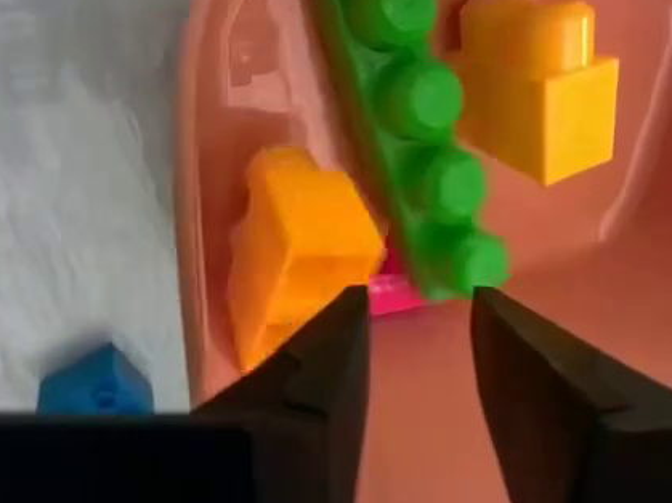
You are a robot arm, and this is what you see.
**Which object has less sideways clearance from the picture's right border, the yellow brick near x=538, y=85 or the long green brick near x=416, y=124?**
The yellow brick.

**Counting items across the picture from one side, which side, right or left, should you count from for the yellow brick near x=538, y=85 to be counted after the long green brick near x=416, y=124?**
Left.

